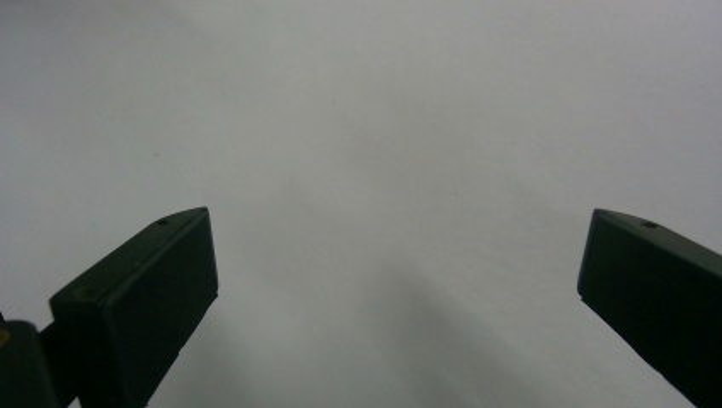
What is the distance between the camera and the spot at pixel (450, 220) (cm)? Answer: 16.1 cm.
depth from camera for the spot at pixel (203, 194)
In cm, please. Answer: 17.0 cm.
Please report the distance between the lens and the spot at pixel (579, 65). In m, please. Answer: 0.200 m.
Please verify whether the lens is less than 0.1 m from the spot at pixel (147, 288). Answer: Yes.
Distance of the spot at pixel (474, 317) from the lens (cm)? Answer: 14.3 cm.
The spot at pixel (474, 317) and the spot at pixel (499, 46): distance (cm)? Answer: 15.1 cm.
